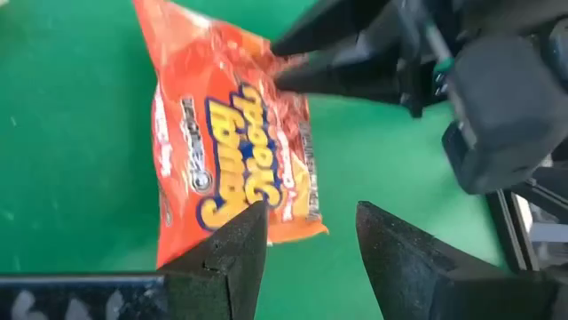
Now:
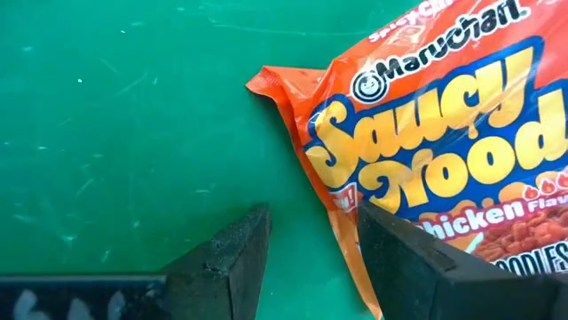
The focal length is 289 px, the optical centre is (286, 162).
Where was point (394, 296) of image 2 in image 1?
on the gripper
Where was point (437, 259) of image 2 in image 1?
on the gripper
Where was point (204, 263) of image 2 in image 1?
on the gripper
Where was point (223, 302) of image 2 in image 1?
on the gripper
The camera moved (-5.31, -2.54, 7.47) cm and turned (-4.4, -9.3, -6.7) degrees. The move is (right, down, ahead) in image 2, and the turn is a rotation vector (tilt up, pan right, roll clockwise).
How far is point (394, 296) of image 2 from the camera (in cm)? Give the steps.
In image 1: it moves with the camera, so can't triangulate
Depth by eye: about 7.5 cm
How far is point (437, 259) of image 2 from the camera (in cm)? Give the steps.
In image 1: it moves with the camera, so can't triangulate
Depth by eye: about 6.3 cm
